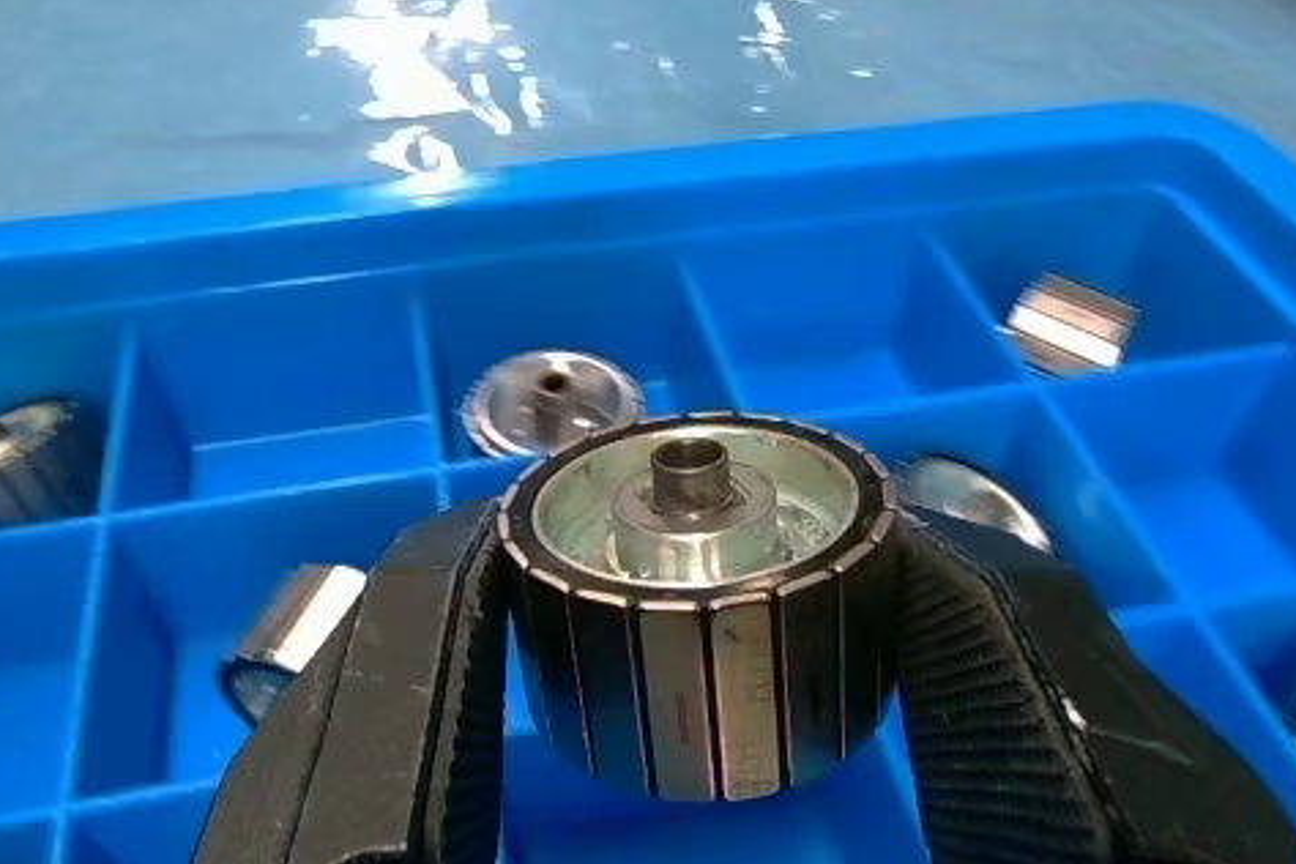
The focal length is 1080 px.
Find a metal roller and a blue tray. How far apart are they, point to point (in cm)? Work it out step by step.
Metal roller: pixel (706, 559), depth ≈ 8.5 cm
Blue tray: pixel (1242, 430), depth ≈ 20.3 cm
Gap across the image ≈ 11.9 cm
Depth gap = 20.3 - 8.5 = 11.8 cm
Straight-line distance = sqrt(gap across the image^2 + depth gap^2) = sqrt(11.9^2 + 11.8^2) = 16.8 cm
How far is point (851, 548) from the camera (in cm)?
8.6
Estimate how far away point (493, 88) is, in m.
0.346
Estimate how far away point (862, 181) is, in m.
0.210
